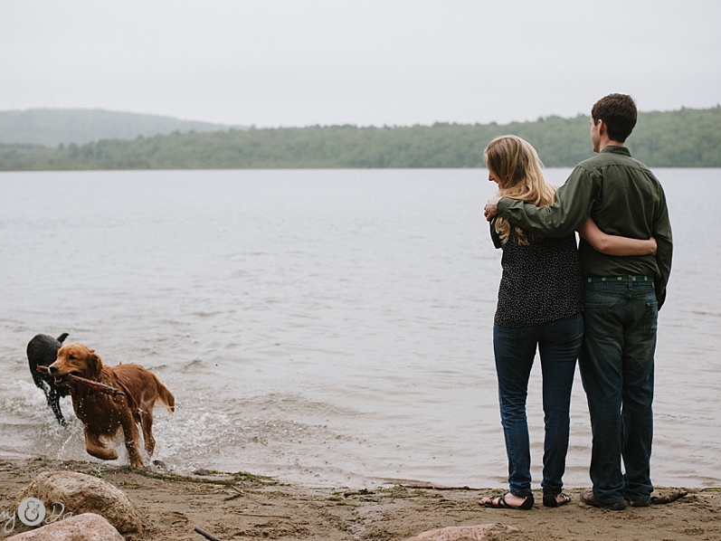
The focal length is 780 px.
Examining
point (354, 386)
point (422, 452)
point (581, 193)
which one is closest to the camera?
point (581, 193)

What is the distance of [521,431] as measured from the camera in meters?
4.93

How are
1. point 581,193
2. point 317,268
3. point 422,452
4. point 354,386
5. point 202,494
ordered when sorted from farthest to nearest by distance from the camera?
point 317,268 → point 354,386 → point 422,452 → point 202,494 → point 581,193

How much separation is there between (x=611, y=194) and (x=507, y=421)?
154 centimetres

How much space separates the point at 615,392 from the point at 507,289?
912 millimetres

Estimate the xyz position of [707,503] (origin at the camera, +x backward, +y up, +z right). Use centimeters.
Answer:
(-529, -157, 234)

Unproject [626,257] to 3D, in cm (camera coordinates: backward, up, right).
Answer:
(-468, 8, 159)

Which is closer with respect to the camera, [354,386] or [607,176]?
[607,176]

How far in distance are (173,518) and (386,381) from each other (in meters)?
5.63

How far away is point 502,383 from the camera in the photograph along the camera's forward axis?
4.92 meters

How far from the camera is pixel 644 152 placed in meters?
67.4

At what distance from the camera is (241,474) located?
6733mm

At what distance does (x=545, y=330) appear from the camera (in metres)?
4.71

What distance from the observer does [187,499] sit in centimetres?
558

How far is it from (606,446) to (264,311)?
1132 centimetres

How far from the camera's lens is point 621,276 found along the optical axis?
15.3 ft

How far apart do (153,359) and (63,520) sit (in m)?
7.85

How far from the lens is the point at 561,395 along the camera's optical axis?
483 centimetres

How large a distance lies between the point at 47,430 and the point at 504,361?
18.6 ft

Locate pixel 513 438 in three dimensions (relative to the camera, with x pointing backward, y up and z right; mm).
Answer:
(-4939, -1057, 963)

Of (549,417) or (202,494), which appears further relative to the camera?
(202,494)

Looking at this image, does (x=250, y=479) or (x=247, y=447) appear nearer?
(x=250, y=479)

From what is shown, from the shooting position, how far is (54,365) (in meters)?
6.38
